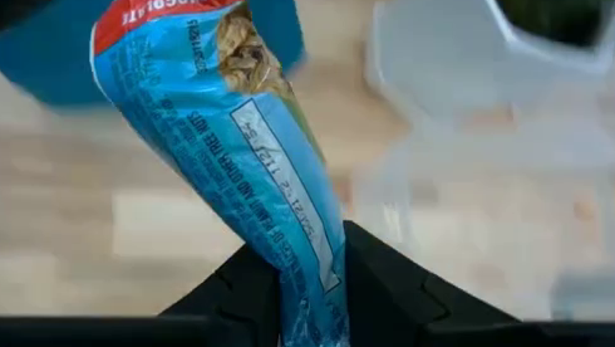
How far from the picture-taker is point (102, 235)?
262 millimetres

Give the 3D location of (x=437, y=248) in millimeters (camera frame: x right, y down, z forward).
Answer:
(113, 66, 367)

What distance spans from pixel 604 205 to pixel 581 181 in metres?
0.039

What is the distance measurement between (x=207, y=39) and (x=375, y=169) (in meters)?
0.297

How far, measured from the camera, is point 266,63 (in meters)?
0.079

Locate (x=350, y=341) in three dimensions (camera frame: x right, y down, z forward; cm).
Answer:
(0.9, 3.7, 9.1)

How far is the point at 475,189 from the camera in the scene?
1.308ft

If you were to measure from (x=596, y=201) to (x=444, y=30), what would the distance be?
30.6 centimetres

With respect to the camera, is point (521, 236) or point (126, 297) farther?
point (521, 236)

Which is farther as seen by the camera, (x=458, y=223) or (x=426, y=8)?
(x=458, y=223)

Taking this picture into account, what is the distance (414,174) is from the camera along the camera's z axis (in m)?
0.374

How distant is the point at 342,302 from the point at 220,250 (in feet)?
0.705

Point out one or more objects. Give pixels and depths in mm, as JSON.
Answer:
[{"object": "light blue bar", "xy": [235, 130], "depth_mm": 75}]

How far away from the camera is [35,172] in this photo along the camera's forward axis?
0.833ft

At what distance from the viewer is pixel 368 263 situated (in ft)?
0.262

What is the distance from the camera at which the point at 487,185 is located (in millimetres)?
406

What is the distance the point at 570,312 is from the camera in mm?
414

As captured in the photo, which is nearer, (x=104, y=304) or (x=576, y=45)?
(x=104, y=304)
